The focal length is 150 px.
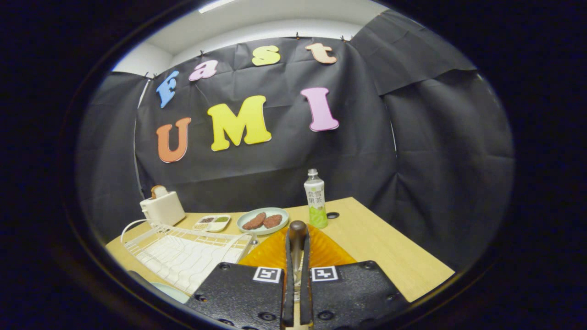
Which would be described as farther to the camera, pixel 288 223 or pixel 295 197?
pixel 295 197

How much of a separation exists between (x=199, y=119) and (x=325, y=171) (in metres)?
0.835

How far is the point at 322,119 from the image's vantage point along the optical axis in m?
0.757

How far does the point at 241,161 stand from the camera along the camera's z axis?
75.6 cm

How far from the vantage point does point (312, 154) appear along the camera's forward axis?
77.4 cm

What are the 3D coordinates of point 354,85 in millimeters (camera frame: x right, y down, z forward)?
(359, -604, 742)

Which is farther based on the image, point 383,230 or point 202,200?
point 202,200

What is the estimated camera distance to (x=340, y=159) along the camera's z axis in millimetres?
784

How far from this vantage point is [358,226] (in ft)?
1.273

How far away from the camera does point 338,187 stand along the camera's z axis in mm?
796

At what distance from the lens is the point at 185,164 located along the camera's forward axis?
709 mm

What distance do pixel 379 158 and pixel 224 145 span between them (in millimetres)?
897

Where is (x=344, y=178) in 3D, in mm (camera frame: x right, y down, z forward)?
(258, 67, 792)

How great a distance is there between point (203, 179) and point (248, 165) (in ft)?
1.000

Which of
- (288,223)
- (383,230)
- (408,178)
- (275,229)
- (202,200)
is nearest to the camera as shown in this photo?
(383,230)

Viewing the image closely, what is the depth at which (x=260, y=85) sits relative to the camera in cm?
73.3

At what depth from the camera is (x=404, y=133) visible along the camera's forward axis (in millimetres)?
646

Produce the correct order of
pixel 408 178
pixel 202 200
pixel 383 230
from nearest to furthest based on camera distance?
pixel 383 230
pixel 408 178
pixel 202 200

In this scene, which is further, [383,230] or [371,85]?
[371,85]

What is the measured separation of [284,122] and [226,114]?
0.351 metres

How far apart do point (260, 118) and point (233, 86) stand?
329 mm

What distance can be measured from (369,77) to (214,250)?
4.178ft

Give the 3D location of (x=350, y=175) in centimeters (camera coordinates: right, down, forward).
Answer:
(29.2, 4.7, 78.9)
